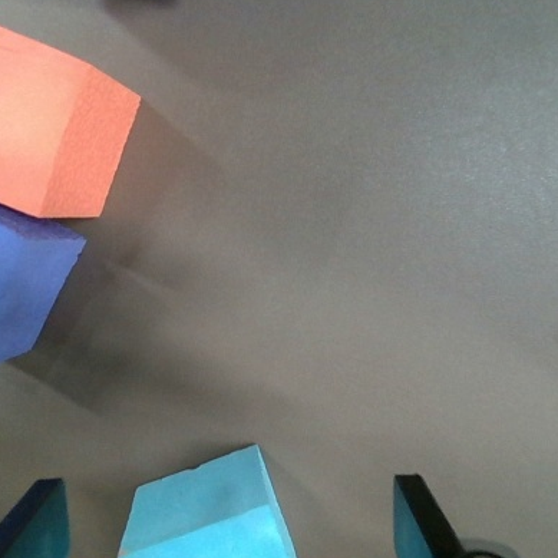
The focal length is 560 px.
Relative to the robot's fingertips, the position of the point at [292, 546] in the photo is lower.
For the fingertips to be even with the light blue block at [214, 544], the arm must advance 4 cm.
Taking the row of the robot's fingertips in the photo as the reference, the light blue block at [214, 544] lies below it.
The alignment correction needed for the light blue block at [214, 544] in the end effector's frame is 1 cm to the left and 4 cm down.
